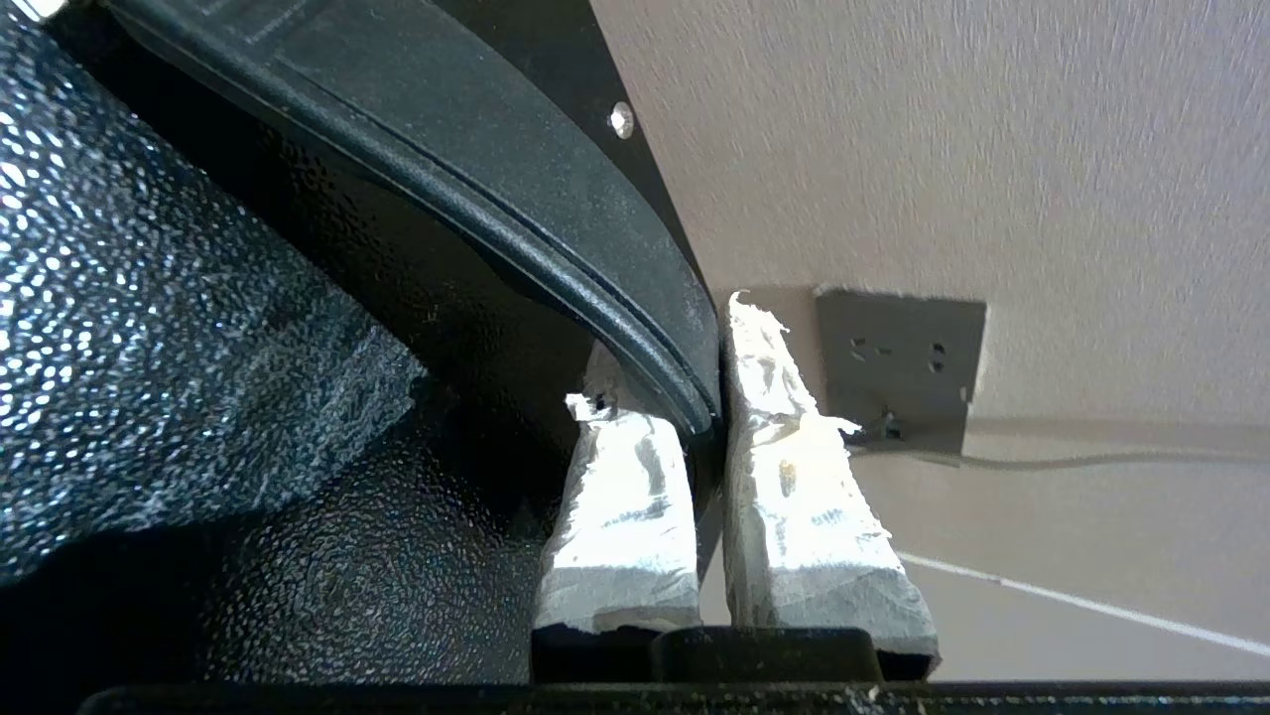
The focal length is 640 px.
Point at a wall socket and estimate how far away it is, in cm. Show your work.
Location: (901, 344)
Opposite edges: (825, 366), (975, 381)
Size in the image = √((975 − 825)² + (381 − 366)²) = 151 px
Actual size ≈ 9.4 cm
Depth = focal length × actual size ÷ size in the image = 640 × 9.4 ÷ 151 = 39.8 cm
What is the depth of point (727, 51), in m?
0.286
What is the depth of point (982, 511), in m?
0.517
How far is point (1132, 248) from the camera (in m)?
0.285
